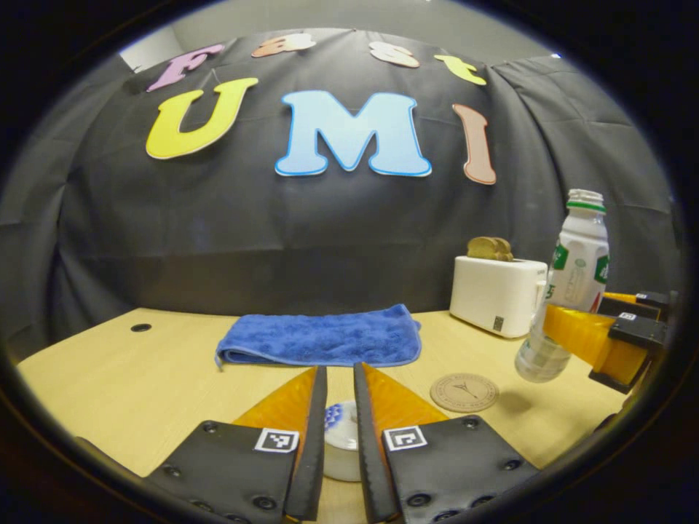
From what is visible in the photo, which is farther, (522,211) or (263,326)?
(522,211)

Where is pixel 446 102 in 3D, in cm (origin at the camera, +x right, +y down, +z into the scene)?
(35.5, -64.3, 59.1)

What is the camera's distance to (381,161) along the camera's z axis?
57.9cm

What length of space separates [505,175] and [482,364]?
28.44 inches

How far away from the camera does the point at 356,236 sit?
0.595 metres

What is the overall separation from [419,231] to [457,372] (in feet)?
1.389

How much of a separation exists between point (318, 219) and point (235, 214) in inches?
8.63

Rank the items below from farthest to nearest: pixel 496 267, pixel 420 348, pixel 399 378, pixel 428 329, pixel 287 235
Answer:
1. pixel 287 235
2. pixel 428 329
3. pixel 496 267
4. pixel 420 348
5. pixel 399 378

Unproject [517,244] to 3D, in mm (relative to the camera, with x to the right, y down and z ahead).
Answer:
(600, -73, 678)

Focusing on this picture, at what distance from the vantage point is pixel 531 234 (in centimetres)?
67.7

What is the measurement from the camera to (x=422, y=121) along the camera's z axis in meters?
0.587

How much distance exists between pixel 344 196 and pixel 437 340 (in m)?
0.448

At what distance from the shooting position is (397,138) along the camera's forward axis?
0.579 meters

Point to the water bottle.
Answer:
(569,292)

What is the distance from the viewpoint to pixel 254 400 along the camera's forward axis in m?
0.243

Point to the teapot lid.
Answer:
[341,437]

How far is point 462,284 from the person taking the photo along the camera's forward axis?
0.562 m

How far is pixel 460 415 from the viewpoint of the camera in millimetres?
199

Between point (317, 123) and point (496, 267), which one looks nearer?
point (496, 267)
